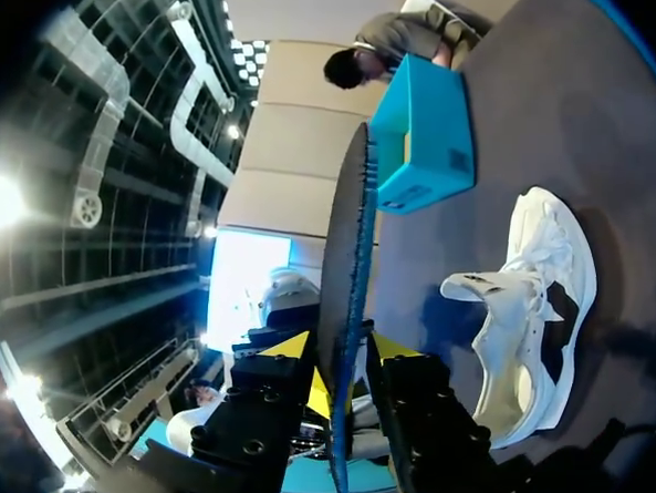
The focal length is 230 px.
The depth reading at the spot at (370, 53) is 0.79 metres.
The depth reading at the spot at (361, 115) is 2.25 metres.
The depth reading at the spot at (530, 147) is 0.22 metres.
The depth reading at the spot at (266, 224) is 1.96 metres.
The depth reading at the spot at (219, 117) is 5.28 metres.
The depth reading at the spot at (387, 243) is 0.83 metres.
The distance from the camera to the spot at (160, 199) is 4.23 metres.
